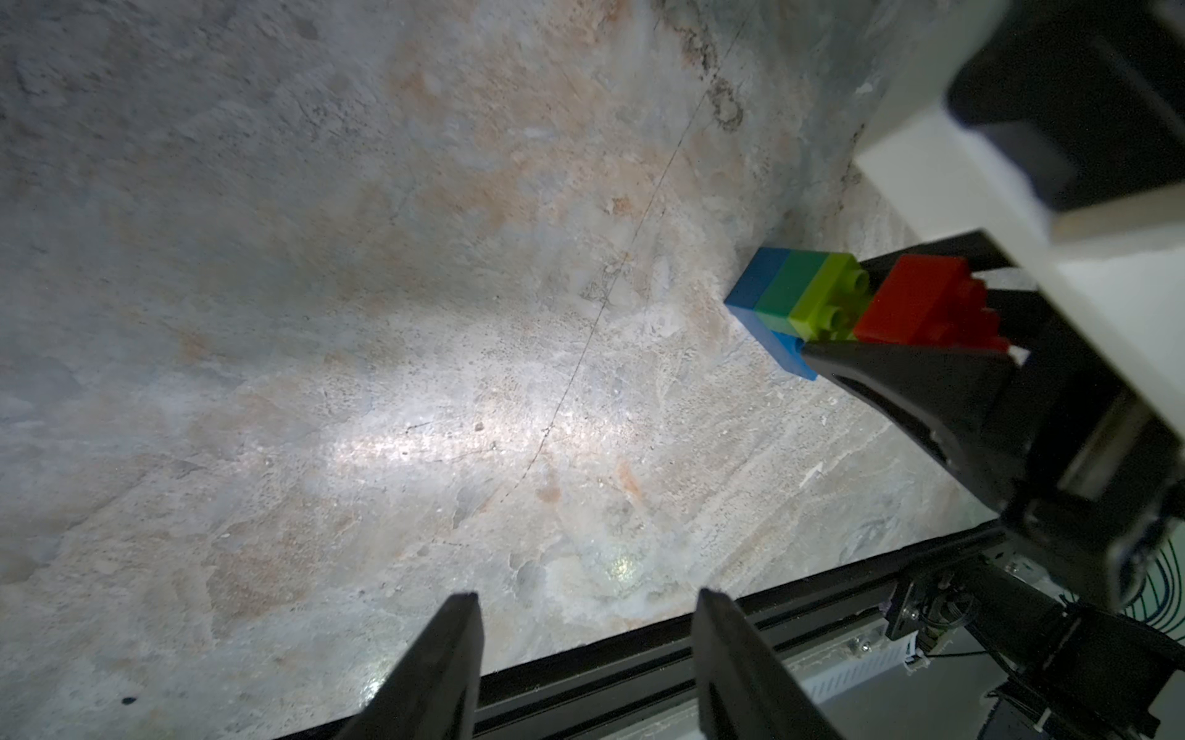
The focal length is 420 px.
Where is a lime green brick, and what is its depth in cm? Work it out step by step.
Position in the image: (824, 314)
Endpoints: (815, 340), (851, 256)
Size in pixels = √((851 - 815)² + (340 - 256)²) = 91 px
Real size ≈ 3.6 cm
Distance from the camera = focal length × real size / size in pixels = 420 × 3.6 / 91 = 16.6 cm
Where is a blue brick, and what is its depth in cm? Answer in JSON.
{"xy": [784, 348], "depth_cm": 19.8}
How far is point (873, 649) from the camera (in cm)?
37.3
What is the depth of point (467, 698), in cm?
8.5
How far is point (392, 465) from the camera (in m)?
0.161
